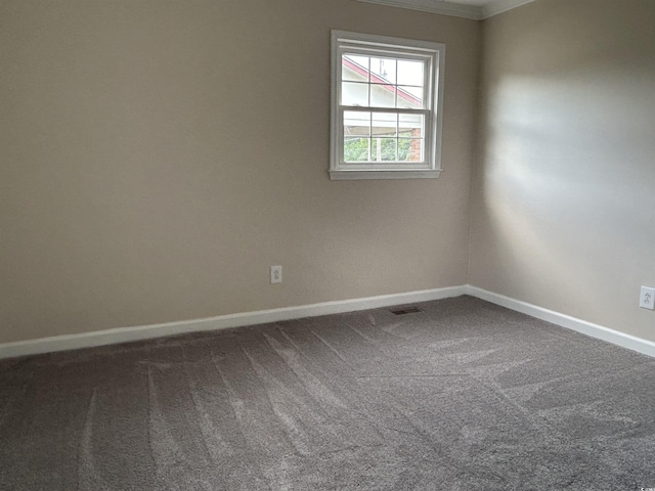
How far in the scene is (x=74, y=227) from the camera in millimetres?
2914

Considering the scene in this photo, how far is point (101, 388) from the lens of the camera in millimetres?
2467

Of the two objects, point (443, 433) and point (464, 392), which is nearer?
point (443, 433)

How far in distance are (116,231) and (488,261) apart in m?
2.83

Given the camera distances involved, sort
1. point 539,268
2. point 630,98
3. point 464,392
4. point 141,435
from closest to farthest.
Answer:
1. point 141,435
2. point 464,392
3. point 630,98
4. point 539,268

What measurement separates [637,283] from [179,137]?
9.61ft

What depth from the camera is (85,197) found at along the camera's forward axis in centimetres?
292

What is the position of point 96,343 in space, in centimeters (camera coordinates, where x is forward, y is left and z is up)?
(304, 142, -60)

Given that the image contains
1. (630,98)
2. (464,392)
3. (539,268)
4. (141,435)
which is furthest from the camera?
(539,268)

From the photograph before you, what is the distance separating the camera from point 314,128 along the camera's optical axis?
137 inches

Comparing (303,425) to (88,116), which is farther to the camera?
(88,116)

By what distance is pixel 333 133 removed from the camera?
11.6 ft

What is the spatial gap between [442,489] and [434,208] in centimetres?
263

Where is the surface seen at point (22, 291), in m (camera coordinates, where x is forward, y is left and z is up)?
(2.85, 1.76, -0.26)

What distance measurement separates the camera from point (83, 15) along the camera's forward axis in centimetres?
278

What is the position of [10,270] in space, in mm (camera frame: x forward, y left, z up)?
(2809, 1796, -142)

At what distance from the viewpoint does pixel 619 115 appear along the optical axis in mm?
2979

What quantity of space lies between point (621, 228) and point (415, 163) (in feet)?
5.01

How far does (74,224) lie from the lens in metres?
2.91

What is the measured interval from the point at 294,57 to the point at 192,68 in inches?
27.2

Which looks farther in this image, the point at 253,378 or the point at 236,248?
the point at 236,248

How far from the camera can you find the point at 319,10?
339 centimetres

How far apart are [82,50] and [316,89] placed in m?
1.47
